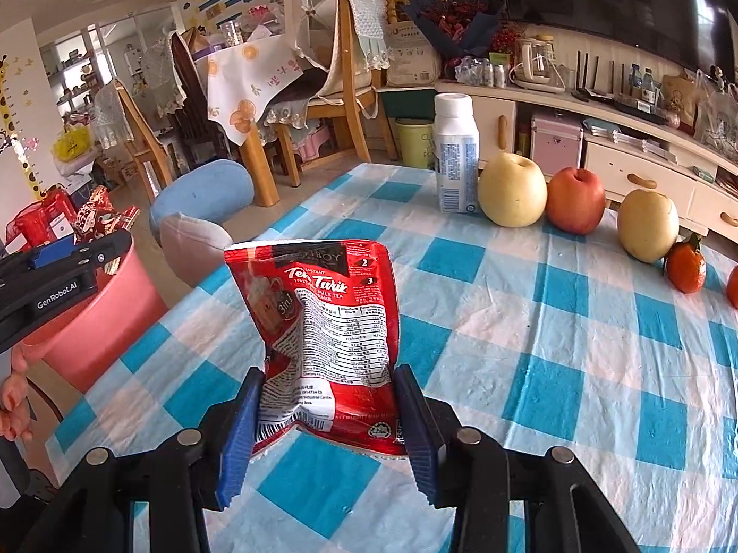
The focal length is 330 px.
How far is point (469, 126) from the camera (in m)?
0.28
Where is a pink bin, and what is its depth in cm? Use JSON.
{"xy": [95, 338], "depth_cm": 28.3}
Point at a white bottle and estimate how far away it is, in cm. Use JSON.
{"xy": [456, 156], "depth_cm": 30.1}
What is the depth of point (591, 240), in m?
0.27
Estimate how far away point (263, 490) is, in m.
0.17
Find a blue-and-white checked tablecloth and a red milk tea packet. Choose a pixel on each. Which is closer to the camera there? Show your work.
Blue-and-white checked tablecloth: at (546, 369), depth ≈ 18.8 cm
Red milk tea packet: at (328, 328), depth ≈ 11.9 cm
Compare the depths: 11.9 < 18.8
Closer to the camera: red milk tea packet
